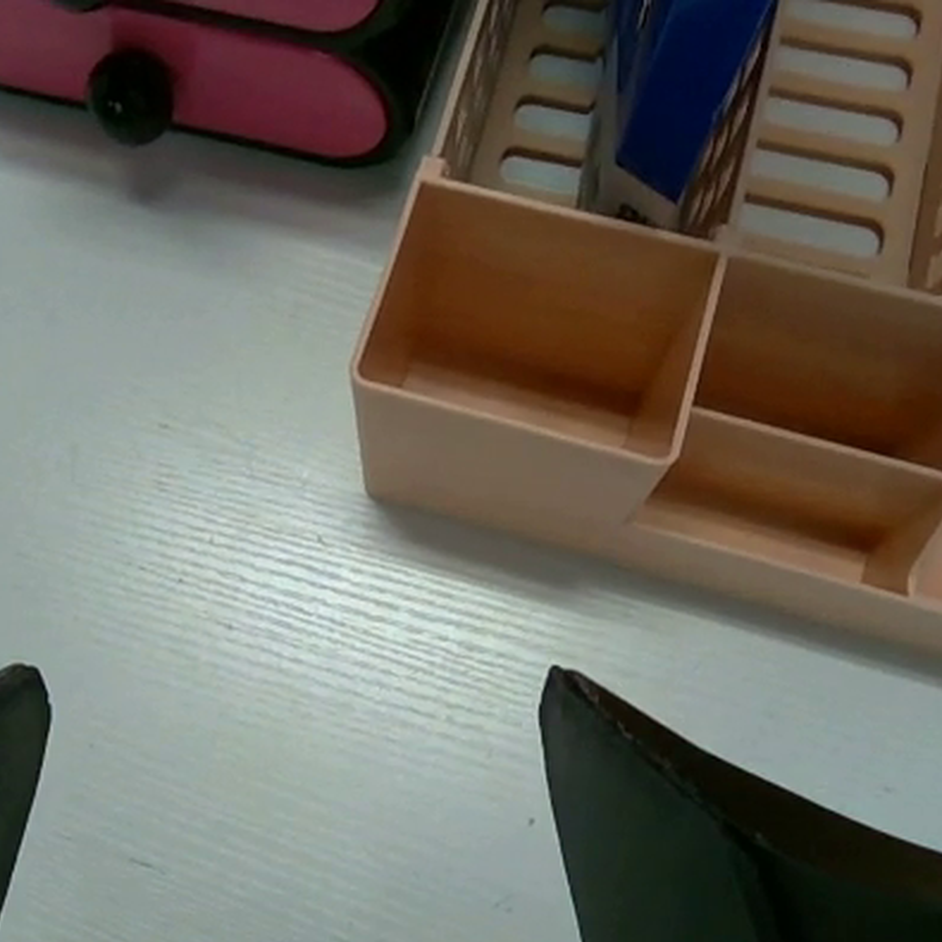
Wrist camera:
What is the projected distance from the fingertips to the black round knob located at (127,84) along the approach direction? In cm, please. Approximately 24.8 centimeters.
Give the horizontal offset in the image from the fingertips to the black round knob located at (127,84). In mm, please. Left: 65 millimeters.
